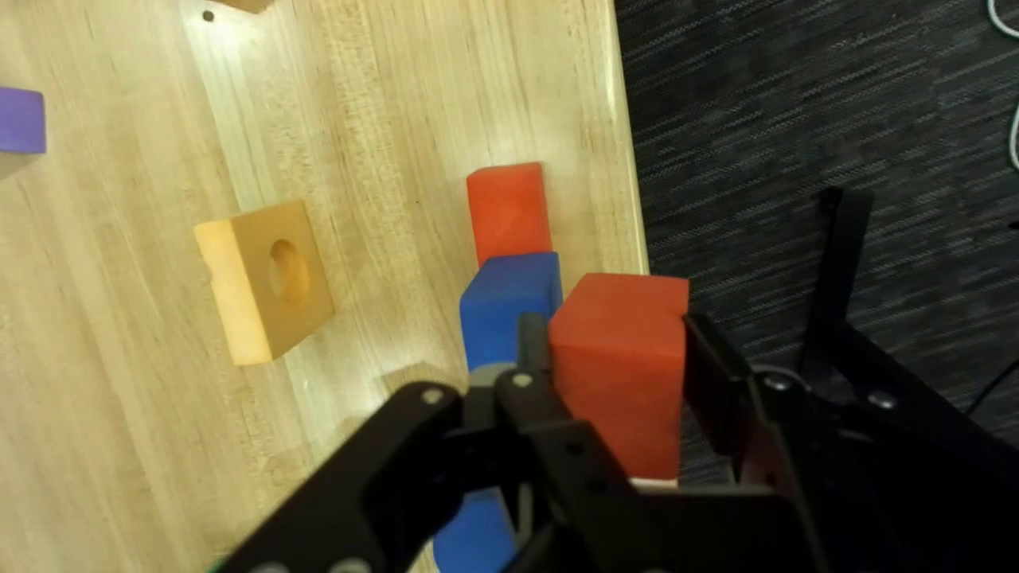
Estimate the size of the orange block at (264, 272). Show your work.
Actual size ≈ 7.4 cm
Endpoints: (247, 213), (288, 350)
Size in the image = √((288 - 247)² + (350 - 213)²) = 143 px
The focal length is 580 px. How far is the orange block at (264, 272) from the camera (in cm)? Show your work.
Distance from the camera = focal length × actual size / size in the image = 580 × 7.4 / 143 = 30.0 cm
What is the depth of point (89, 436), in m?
0.421
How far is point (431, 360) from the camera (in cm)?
36.9
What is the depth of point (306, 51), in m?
0.328
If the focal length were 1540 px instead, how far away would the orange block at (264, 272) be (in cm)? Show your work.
Distance from the camera = focal length × actual size / size in the image = 1540 × 7.4 / 143 = 79.7 cm
